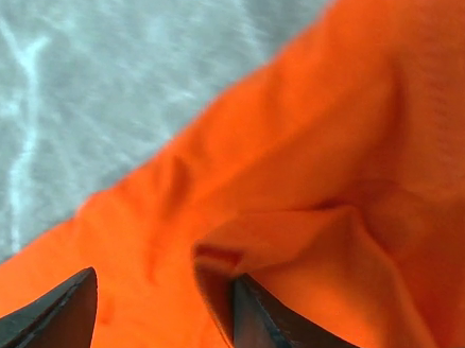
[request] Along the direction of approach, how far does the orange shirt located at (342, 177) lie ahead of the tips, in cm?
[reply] 1.1 centimetres
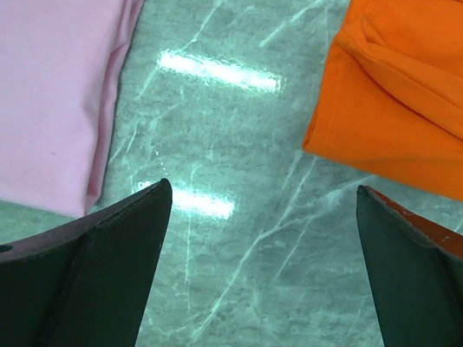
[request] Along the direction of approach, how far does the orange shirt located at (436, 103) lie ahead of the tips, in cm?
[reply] 11.2 centimetres
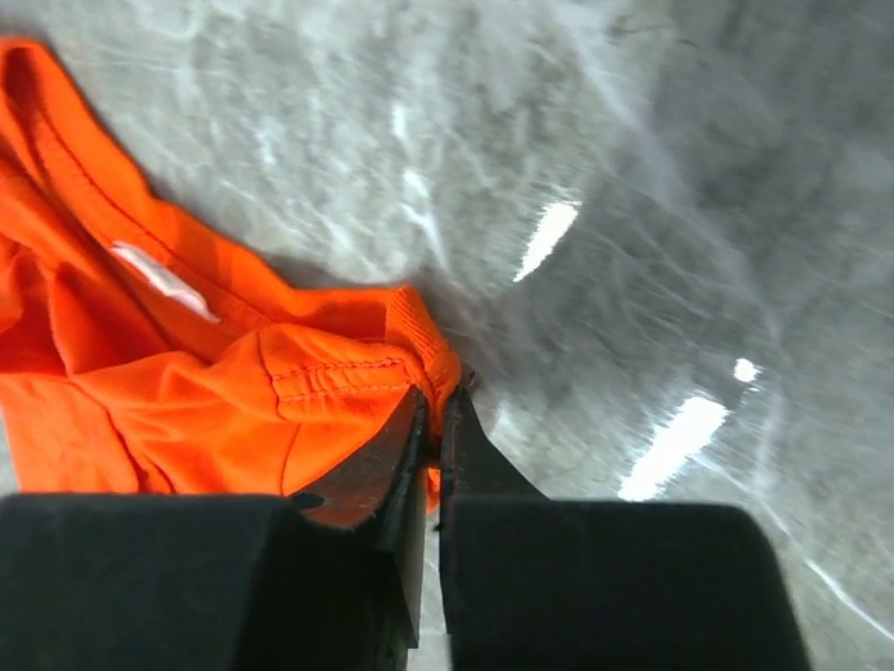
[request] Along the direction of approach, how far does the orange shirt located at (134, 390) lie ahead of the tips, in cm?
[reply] 2.3 centimetres
